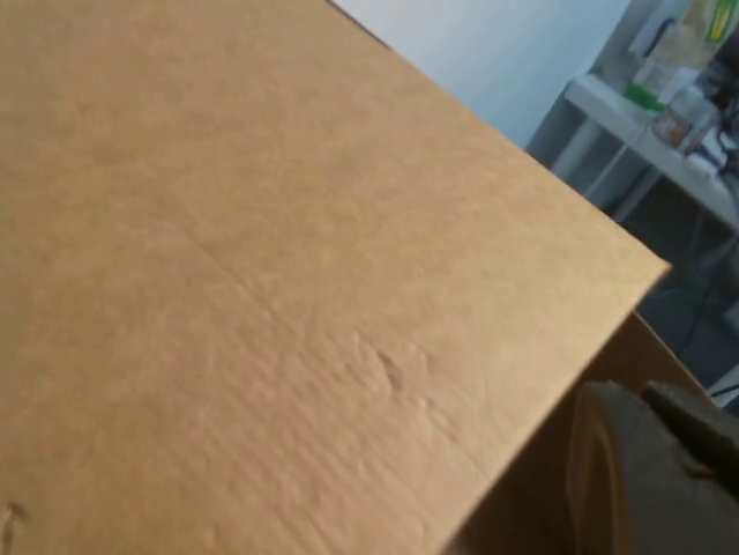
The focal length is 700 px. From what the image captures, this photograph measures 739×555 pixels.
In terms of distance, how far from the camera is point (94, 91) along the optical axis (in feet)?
0.782

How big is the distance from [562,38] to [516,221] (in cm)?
89.8

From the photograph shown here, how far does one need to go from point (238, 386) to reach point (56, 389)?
1.63 inches

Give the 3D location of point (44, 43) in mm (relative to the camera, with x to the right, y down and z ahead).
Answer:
(-112, -84, 248)

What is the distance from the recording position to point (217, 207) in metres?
0.219

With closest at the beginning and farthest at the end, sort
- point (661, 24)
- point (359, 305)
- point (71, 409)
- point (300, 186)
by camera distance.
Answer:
point (71, 409), point (359, 305), point (300, 186), point (661, 24)

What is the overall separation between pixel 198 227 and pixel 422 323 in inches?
2.89

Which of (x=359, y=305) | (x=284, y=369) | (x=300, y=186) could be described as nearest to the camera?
(x=284, y=369)

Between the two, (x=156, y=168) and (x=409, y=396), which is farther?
(x=156, y=168)

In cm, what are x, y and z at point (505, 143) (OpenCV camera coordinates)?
(6.1, -6.1, 30.6)

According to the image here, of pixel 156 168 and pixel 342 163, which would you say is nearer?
pixel 156 168

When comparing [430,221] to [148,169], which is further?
[430,221]

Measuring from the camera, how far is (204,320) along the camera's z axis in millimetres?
187

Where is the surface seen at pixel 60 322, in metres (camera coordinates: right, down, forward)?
(-0.074, 0.009, 0.172)

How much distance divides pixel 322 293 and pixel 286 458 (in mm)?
57

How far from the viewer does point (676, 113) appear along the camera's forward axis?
1122 millimetres

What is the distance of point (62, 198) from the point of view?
200 mm

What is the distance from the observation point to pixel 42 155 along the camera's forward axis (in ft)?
0.686

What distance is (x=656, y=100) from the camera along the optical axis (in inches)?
46.79

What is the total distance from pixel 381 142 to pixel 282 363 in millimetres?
121

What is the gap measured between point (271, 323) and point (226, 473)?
48 millimetres

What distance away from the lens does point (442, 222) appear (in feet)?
0.827

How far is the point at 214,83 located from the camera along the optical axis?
0.871ft
